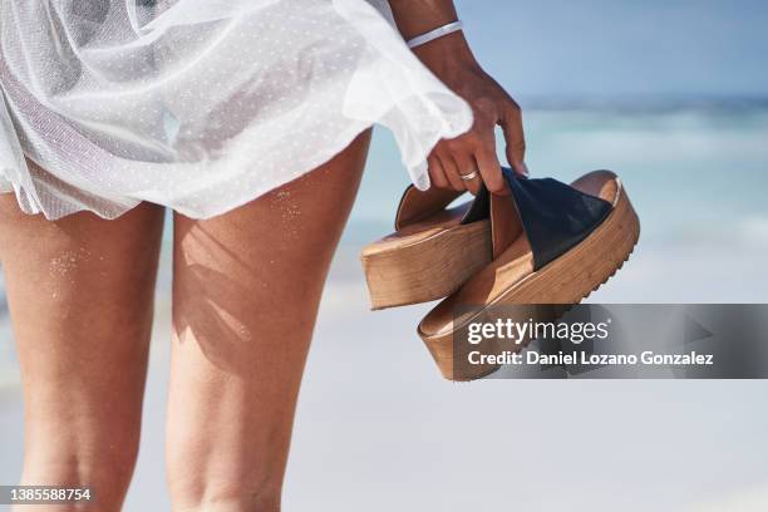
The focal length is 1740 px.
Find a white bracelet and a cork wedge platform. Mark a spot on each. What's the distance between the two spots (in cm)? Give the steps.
White bracelet: at (436, 34), depth ≈ 159.9 cm
Cork wedge platform: at (536, 257), depth ≈ 166.9 cm
Difference across the image ≈ 22.8 cm
Depth difference = 166.9 - 159.9 = 7.0 cm
Distance = √(difference across the image² + depth difference²) = √(22.8² + 7.0²) = 23.9 cm
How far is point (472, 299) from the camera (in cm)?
168.7
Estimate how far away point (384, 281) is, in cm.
168.9
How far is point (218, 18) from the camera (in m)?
1.494
